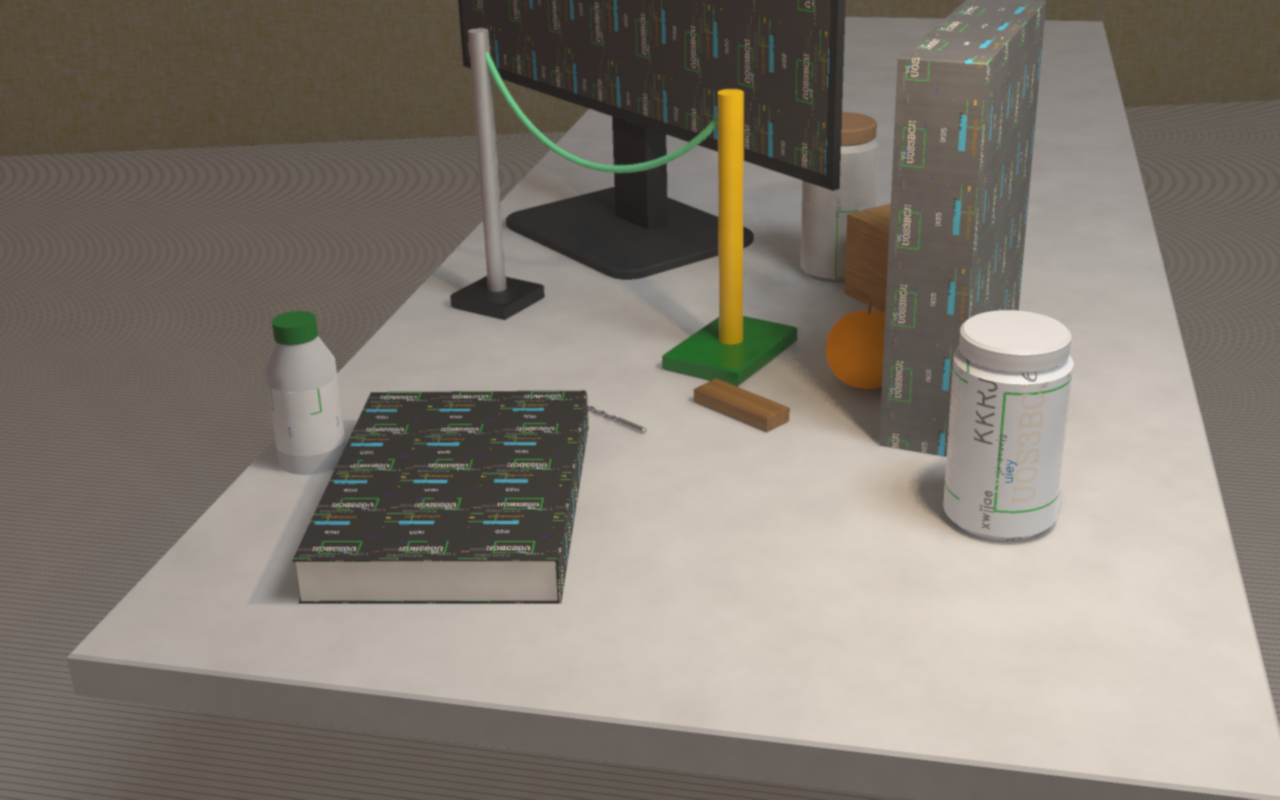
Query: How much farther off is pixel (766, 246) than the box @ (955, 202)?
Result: 18.7 inches
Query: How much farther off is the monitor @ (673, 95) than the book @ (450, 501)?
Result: 16.1 inches
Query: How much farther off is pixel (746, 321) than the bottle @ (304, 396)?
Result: 8.5 inches
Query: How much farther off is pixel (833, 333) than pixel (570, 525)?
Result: 7.1 inches
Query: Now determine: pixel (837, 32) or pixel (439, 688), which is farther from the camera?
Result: Pixel (837, 32)
